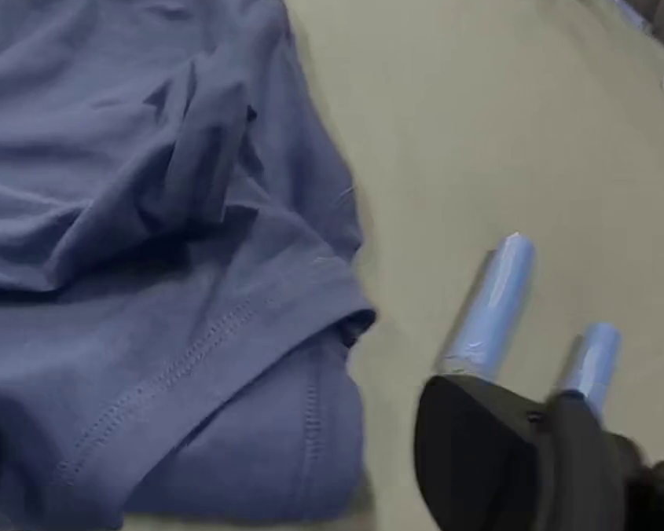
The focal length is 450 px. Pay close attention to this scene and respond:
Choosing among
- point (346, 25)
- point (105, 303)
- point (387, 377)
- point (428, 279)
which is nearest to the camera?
point (105, 303)

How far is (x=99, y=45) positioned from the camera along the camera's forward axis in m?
0.186

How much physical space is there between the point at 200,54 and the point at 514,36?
268 mm

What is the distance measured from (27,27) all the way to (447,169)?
0.235m

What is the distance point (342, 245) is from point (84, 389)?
10.1 centimetres

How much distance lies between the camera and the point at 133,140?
0.491ft

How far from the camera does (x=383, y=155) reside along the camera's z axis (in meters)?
0.201

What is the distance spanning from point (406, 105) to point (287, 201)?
10.4 cm

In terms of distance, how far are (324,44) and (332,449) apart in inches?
8.48

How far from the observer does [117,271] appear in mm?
132

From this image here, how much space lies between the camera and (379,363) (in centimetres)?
14.9

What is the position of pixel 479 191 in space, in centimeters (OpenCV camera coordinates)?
(7.1, -3.2, 20.7)

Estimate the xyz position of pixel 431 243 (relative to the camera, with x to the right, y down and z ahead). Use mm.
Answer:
(40, -8, 182)

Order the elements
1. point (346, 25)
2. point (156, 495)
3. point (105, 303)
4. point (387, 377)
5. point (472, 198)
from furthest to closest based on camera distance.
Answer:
point (346, 25) → point (472, 198) → point (387, 377) → point (105, 303) → point (156, 495)

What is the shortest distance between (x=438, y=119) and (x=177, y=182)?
15.3 centimetres

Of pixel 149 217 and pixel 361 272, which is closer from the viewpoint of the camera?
pixel 149 217

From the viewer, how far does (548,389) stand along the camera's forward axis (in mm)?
163

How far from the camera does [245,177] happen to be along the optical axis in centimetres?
15.6

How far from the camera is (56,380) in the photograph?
10.1 centimetres

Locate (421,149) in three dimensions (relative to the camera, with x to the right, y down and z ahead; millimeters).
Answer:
(45, -53, 211)

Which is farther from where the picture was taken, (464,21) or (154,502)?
(464,21)

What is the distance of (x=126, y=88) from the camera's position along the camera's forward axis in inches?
6.78

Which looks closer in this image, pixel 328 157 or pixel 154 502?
pixel 154 502
